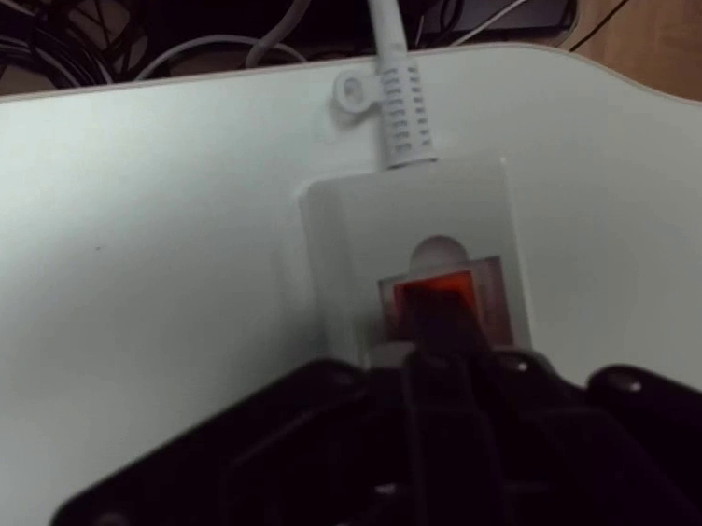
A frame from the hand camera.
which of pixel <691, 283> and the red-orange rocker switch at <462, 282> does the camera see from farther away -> pixel <691, 283>
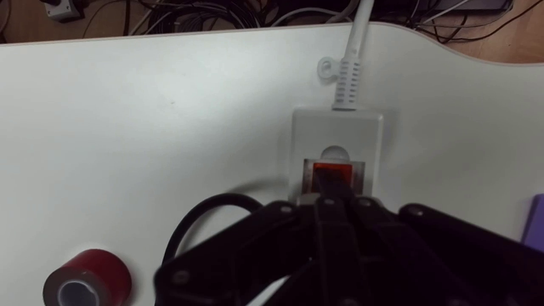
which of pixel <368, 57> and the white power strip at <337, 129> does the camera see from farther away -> pixel <368, 57>
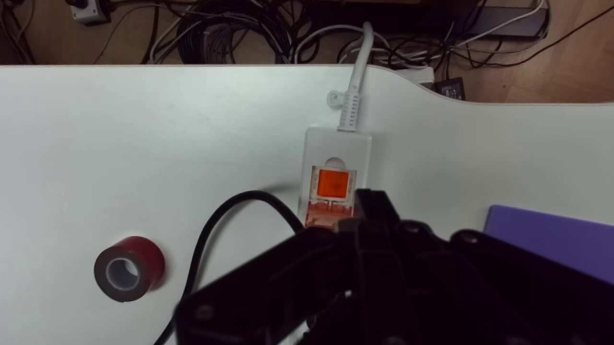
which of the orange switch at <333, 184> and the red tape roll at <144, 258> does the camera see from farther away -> red tape roll
